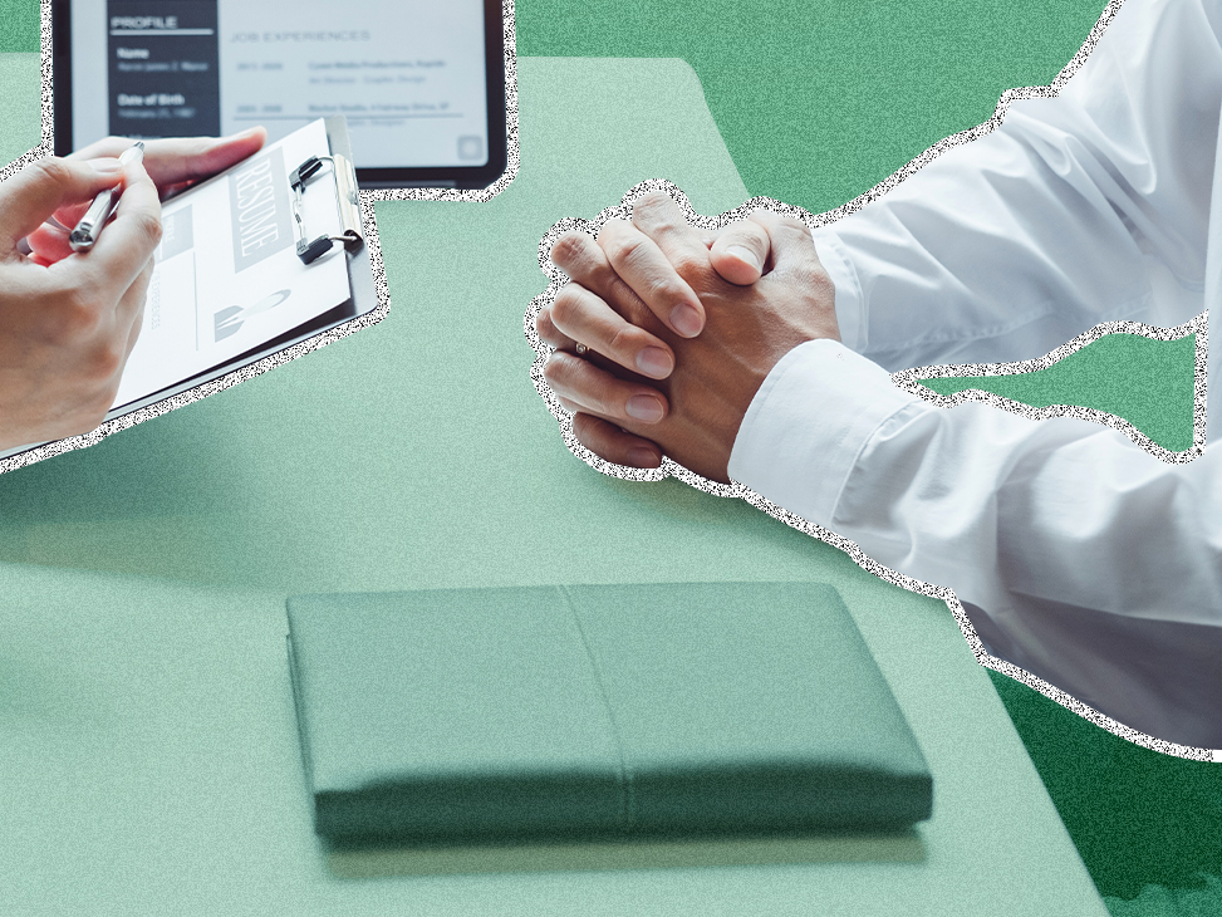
What's the depth to the dark green notebook at pixel (598, 712)?
=> 979 millimetres
What is the maximum extent of the dark green notebook at pixel (598, 712)?
=> 229 millimetres
Is the tablet at pixel (284, 10) farther from the camera than the clipboard at pixel (308, 245), or is it the other way around?
=> the tablet
